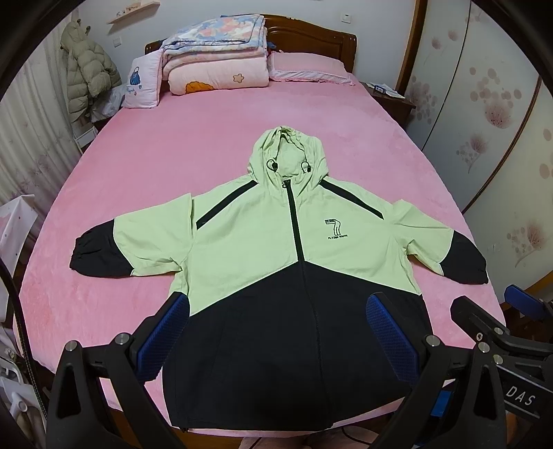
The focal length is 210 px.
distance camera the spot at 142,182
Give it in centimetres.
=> 57.0 centimetres.
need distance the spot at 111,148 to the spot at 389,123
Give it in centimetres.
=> 137.1 centimetres.
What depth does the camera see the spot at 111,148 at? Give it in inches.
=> 27.2 inches.
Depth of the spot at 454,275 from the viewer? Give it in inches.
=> 16.2 inches.
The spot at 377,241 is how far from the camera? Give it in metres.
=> 0.467 metres.
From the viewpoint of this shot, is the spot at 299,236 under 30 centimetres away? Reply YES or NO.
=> NO.
